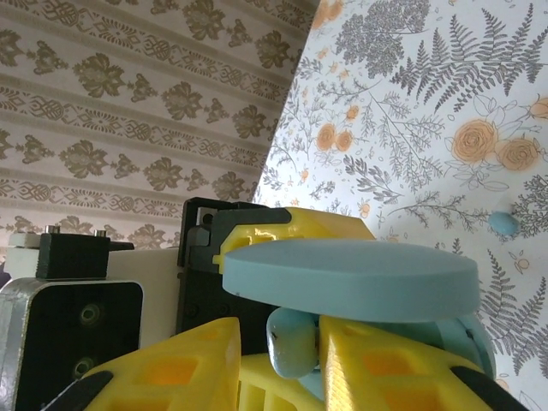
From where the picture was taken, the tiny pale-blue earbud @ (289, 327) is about 4 inches away.
